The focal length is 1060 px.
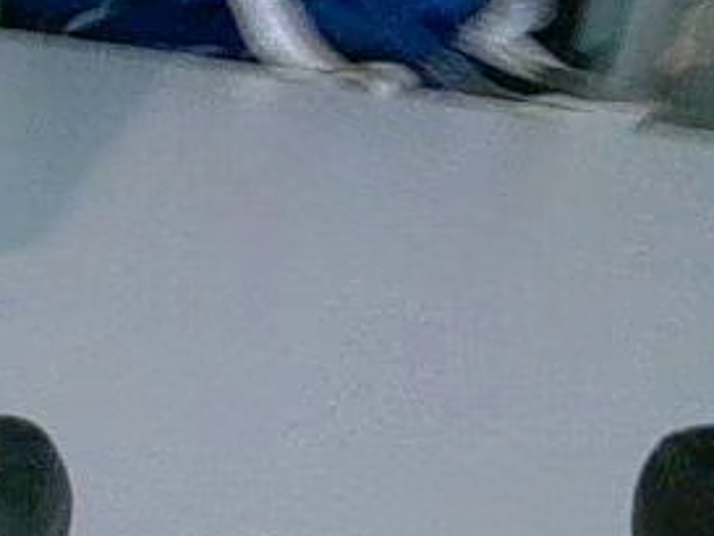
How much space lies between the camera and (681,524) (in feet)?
0.32

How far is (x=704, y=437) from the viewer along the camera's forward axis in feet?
0.32

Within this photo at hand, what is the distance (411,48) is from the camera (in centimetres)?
89.3

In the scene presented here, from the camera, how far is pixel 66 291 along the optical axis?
0.35 meters

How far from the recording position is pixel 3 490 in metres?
0.08
